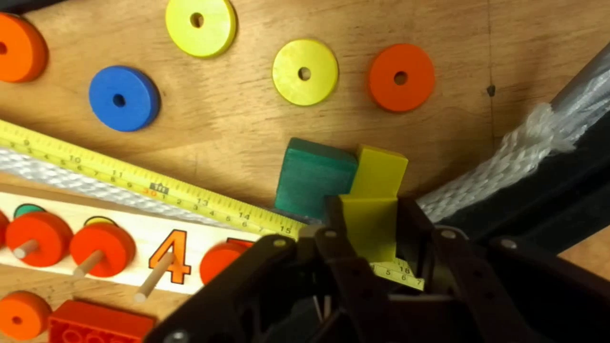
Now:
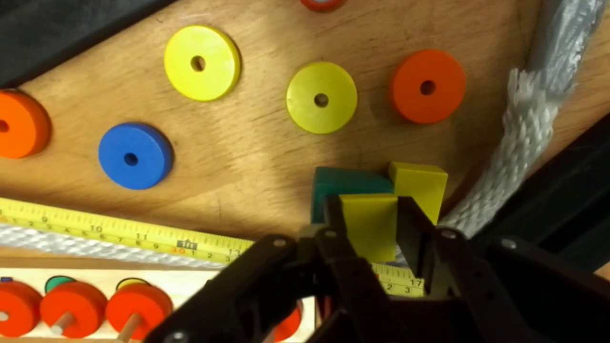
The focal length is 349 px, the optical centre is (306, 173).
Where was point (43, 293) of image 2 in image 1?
[11, 218]
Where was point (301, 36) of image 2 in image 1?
[296, 13]
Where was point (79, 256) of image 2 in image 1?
[57, 189]
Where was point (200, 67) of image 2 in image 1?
[198, 24]
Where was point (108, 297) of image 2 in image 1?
[75, 231]
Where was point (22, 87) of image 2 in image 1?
[26, 15]
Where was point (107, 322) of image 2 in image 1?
[69, 255]
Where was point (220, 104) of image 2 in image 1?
[212, 63]
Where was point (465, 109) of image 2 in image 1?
[433, 105]
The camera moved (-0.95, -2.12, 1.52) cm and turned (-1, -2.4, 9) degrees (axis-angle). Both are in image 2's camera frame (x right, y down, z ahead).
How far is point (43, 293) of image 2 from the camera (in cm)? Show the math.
In image 1: (11, 218)
Lens distortion: small
Without the rotation = (11, 218) rotated by (1, 2.4, -9) degrees = (46, 253)
Disparity in y = 253 - 293 = -40 px
Pixels from centre = 253 - 173 = 80 px
Depth = (focal length * move down - pixels from centre * move ahead) / disparity = (349 * (-2.12) - 80 * 1.52) / (-40) = (-739.88 - 121.6) / (-40) = -861.48 / (-40) = 21.5 cm
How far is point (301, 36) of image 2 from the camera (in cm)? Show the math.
In image 1: (296, 13)
Lens distortion: small
Without the rotation = (296, 13) rotated by (1, 2.4, -9) degrees = (285, 8)
Disparity in y = 8 - 36 = -28 px
Pixels from centre = 8 - 173 = -165 px
Depth = (focal length * move down - pixels from centre * move ahead) / disparity = (349 * (-2.12) - (-165) * 1.52) / (-28) = (-739.88 - (-250.8)) / (-28) = -489.08 / (-28) = 17.5 cm
